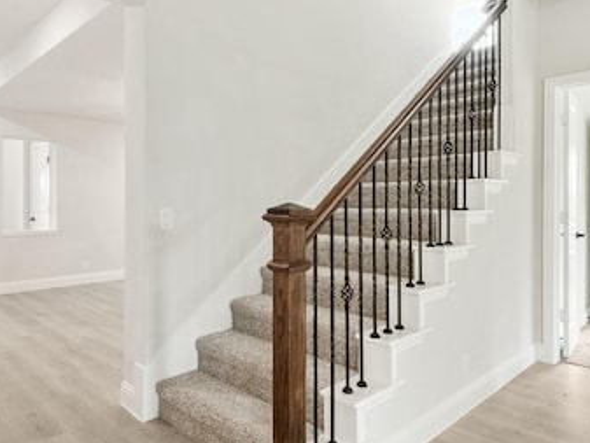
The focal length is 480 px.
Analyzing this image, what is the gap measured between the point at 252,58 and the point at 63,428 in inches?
102

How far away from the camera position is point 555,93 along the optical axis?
12.4 ft

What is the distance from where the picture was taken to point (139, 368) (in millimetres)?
2804

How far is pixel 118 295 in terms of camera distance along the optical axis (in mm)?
6513

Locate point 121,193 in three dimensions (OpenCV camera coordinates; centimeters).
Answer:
(-287, -47, 768)

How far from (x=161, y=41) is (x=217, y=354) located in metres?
1.91

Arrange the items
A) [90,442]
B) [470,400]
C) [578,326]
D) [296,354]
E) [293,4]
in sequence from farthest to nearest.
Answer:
[578,326], [293,4], [470,400], [90,442], [296,354]

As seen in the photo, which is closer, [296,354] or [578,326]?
[296,354]

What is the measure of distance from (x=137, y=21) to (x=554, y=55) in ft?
10.3

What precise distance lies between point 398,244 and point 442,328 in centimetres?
55

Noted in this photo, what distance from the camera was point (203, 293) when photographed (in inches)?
121

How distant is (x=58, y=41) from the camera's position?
12.9ft

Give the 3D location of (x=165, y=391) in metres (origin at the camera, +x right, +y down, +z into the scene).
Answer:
(-0.75, 0.98, 2.75)

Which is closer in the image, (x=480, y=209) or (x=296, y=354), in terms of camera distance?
(x=296, y=354)

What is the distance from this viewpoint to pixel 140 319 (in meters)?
2.78

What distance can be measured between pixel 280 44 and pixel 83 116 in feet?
16.3

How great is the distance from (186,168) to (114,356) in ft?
6.36

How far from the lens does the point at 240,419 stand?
7.80ft

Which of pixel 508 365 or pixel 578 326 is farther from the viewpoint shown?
pixel 578 326

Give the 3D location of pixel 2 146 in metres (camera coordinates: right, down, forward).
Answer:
(-4.18, -1.08, 6.57)

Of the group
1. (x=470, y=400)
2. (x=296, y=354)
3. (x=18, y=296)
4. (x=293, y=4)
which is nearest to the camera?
(x=296, y=354)

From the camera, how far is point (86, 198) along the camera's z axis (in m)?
7.47

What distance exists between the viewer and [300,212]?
1.90 m
